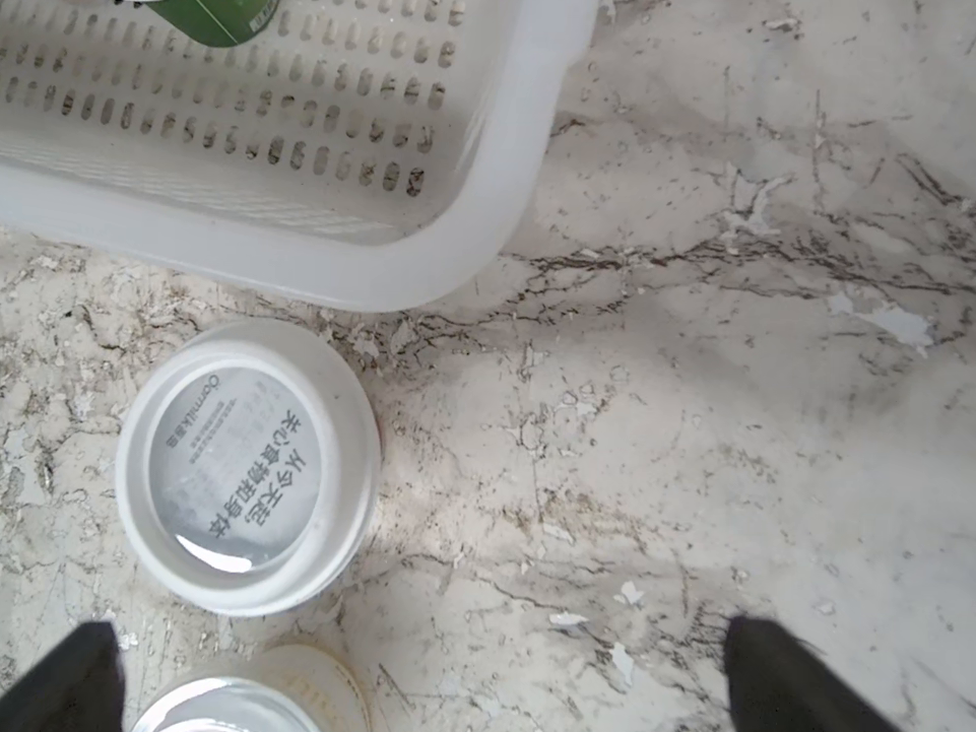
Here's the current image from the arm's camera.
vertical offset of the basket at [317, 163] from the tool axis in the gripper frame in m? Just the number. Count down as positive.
-0.006

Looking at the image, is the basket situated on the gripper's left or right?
left

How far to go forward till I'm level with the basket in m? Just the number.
0.196

